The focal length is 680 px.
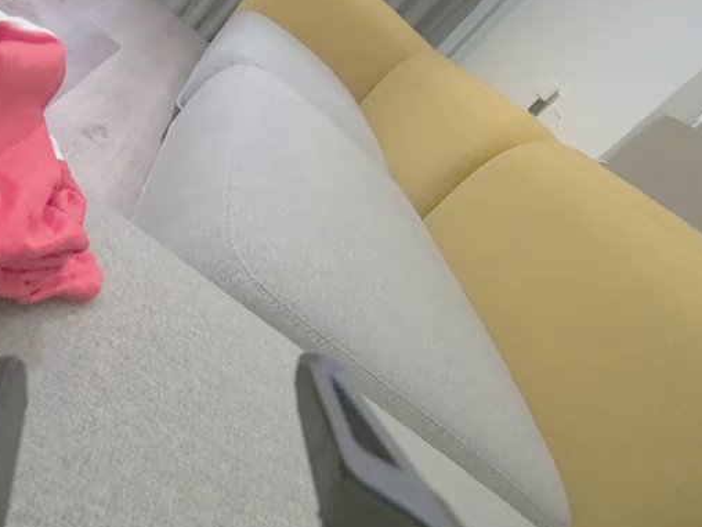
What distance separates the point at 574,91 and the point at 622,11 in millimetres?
340

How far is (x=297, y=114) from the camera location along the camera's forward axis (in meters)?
1.310

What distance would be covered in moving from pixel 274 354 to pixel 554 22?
2.695m

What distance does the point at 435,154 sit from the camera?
6.472 feet

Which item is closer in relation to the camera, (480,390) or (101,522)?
(101,522)

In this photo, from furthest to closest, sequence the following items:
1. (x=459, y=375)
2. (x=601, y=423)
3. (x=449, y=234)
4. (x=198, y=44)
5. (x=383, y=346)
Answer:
(x=198, y=44)
(x=449, y=234)
(x=601, y=423)
(x=459, y=375)
(x=383, y=346)

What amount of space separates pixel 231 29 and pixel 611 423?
168.7 cm

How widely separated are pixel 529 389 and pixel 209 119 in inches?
25.85

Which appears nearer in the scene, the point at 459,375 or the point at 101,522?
the point at 101,522

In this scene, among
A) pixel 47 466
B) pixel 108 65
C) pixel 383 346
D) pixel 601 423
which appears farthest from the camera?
pixel 108 65

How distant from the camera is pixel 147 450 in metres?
0.254

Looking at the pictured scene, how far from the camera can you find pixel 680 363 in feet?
3.211

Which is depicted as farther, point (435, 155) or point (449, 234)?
point (435, 155)

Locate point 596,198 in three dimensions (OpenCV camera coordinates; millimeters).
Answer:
(425, -112, 1392)

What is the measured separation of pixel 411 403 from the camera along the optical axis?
70.9 centimetres

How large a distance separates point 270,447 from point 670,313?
0.859m

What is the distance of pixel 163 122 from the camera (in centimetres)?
196.2

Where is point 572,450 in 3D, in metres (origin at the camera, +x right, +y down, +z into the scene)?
(0.285, 0.250, 0.985)

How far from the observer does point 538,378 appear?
112.7 centimetres

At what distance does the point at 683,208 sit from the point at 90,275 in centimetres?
161.4

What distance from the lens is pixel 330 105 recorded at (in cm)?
184.9

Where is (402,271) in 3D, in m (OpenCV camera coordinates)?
(0.062, 0.012, 0.922)

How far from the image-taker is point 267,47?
6.350ft
